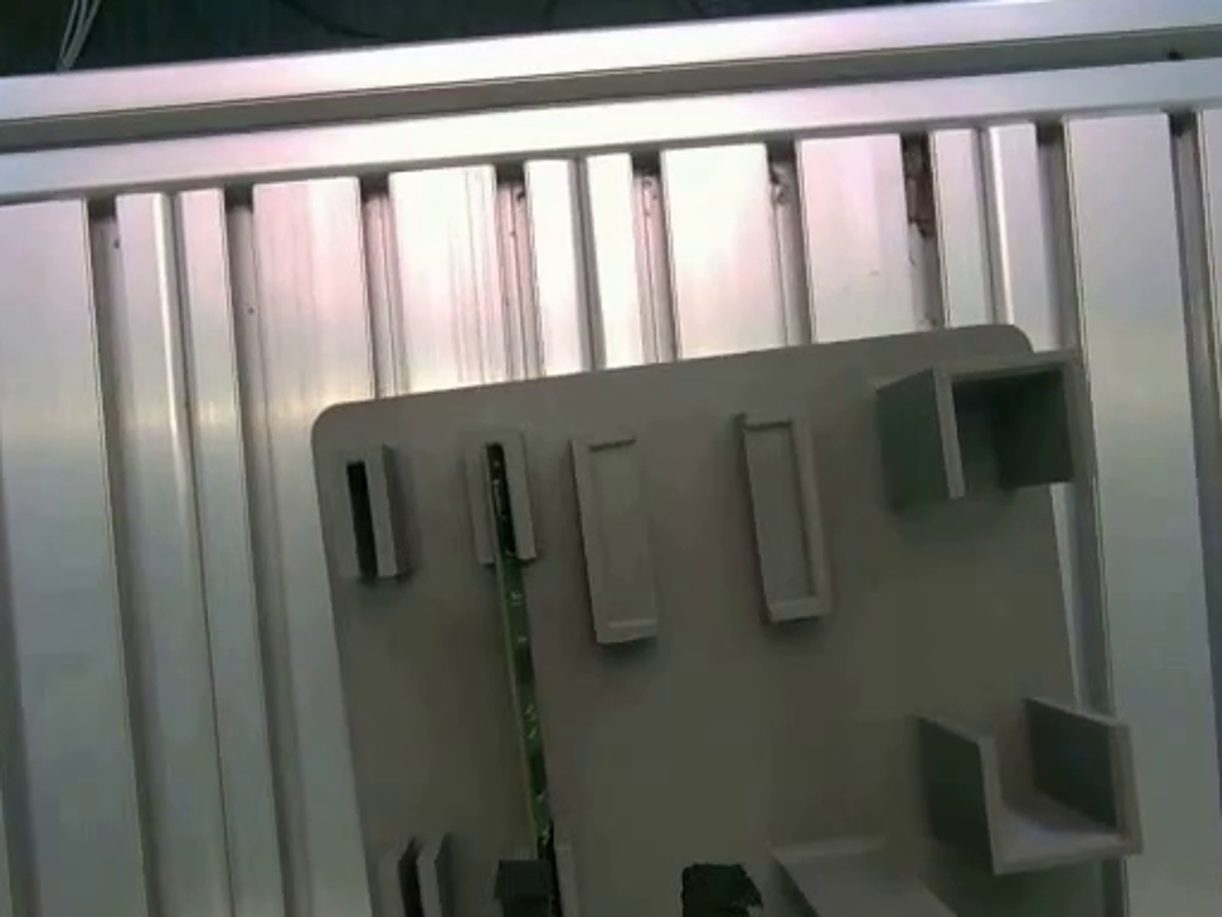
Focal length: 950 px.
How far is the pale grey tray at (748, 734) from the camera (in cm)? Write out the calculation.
Actual size ≈ 20.5 cm
Edges: (355, 764), (1068, 674)
Apparent size = sqrt((1068 - 355)^2 + (764 - 674)^2) = 719 px
Depth = focal length * actual size / apparent size = 950 * 20.5 / 719 = 27.1 cm
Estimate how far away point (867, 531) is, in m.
0.267
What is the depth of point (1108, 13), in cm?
27.4
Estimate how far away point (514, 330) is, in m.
0.276
